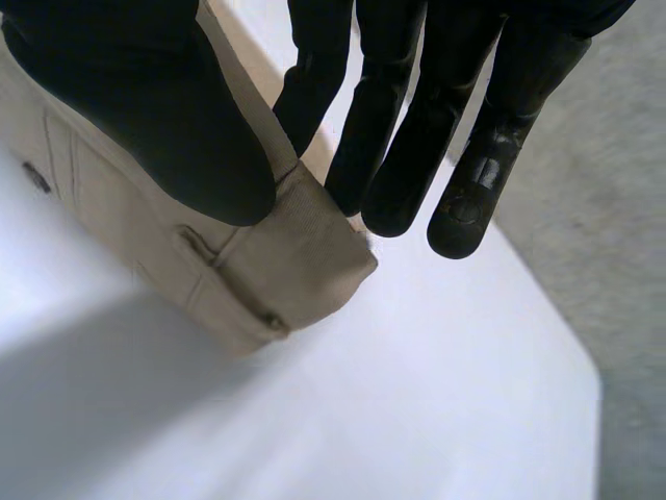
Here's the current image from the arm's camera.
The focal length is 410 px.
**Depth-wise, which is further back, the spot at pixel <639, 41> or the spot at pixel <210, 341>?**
the spot at pixel <639, 41>

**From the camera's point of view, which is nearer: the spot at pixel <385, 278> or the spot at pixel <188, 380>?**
the spot at pixel <188, 380>

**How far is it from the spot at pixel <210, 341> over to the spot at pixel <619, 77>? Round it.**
approximately 65 cm

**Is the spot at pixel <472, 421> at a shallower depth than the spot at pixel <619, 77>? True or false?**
true

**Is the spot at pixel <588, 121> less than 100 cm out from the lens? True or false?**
true

